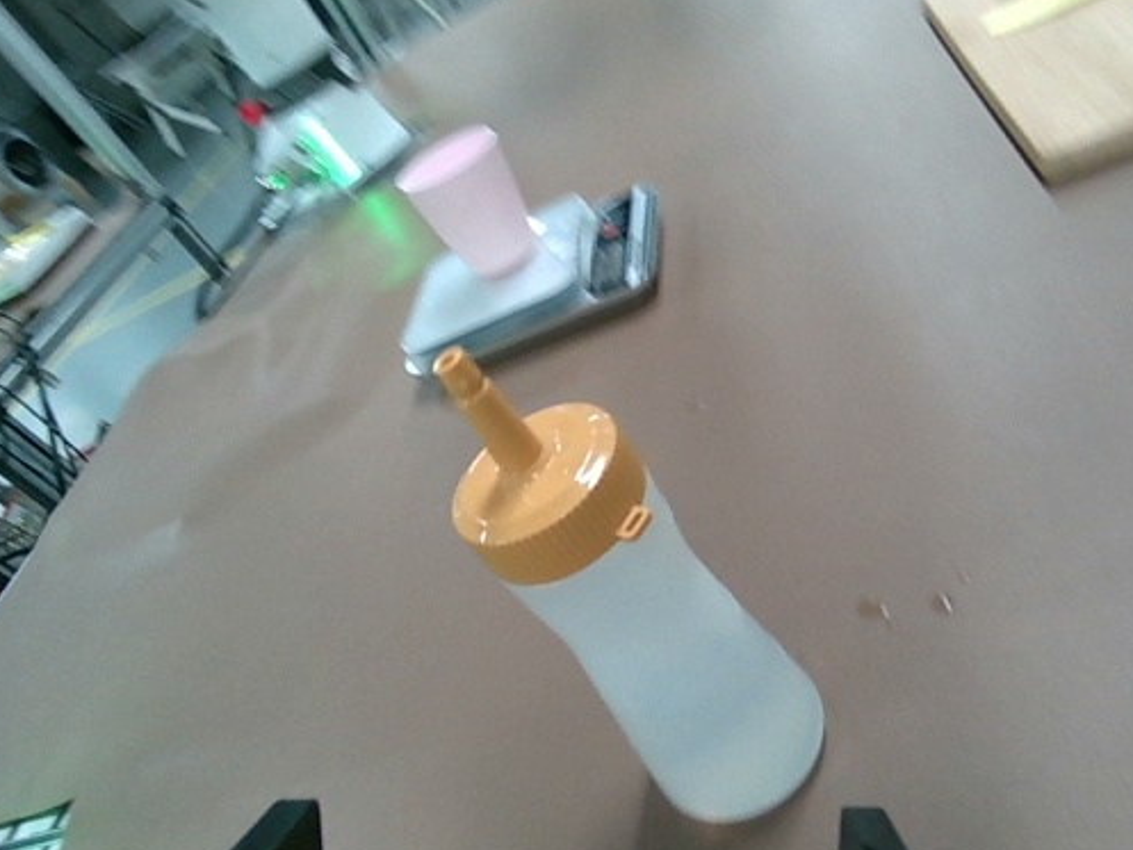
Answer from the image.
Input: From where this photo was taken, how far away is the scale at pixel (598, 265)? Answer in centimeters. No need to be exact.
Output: 63
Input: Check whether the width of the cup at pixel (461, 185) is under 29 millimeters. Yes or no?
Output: No
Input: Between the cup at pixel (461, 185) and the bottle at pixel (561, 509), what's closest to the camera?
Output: bottle
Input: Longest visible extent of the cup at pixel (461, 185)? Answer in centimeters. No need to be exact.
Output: 11
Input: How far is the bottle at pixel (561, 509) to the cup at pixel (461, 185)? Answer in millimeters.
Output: 448
